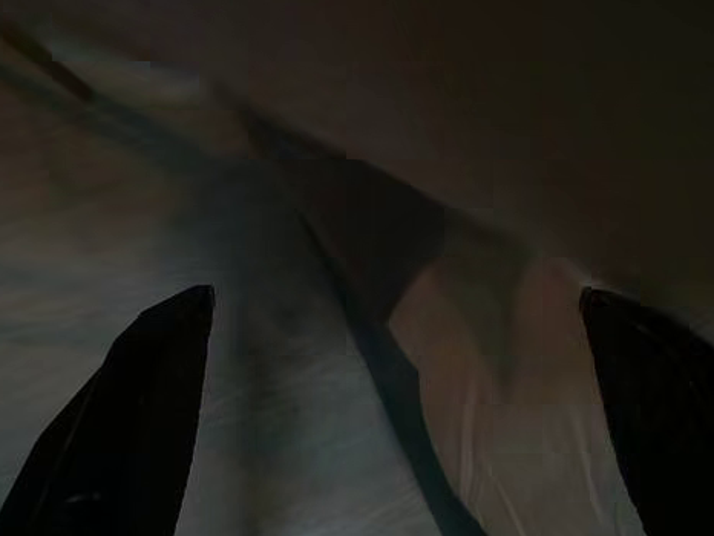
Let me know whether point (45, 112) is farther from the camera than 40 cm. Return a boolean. True
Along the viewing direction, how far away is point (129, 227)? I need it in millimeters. Around 812 mm.
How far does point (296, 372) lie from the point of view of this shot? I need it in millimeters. Around 765 mm.
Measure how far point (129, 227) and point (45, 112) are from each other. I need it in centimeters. Around 21.5 cm.
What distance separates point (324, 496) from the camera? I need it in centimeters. Around 68.9 cm.
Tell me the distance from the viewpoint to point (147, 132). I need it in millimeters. Around 856 mm.
